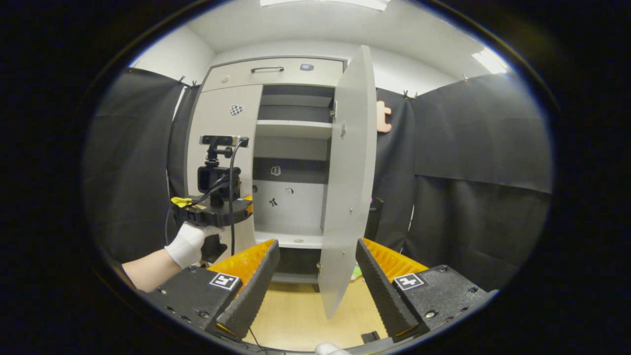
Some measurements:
Q: What is the depth value of the shoe cabinet @ <295, 74>?
(A) 97.8 centimetres (B) 40.9 centimetres (C) 63.3 centimetres (D) 26.5 centimetres
A: B
Q: What depth would a depth sensor at the camera report for the surface at <433, 117>?
(A) 83.4 centimetres (B) 169.9 centimetres
A: A
Q: Depth check: is the surface at <277, 74> in front of the surface at <427, 90> from the camera's point of view?
(A) No (B) Yes
A: B
Q: How far into the scene is the surface at <372, 77>, counting from the camera?
(A) 17.9 centimetres (B) 38.8 centimetres
A: A
Q: Please report the distance between the lens and the surface at <254, 113>.
(A) 40.7 centimetres (B) 66.0 centimetres
A: A
Q: Is it the surface at <403, 99> or the surface at <332, 199> that's farther from the camera?
(A) the surface at <332, 199> (B) the surface at <403, 99>
A: B
Q: Please give distance of the shoe cabinet @ <295, 74> from the surface at <372, 77>.
(A) 15.3 centimetres (B) 23.4 centimetres (C) 35.7 centimetres
A: C
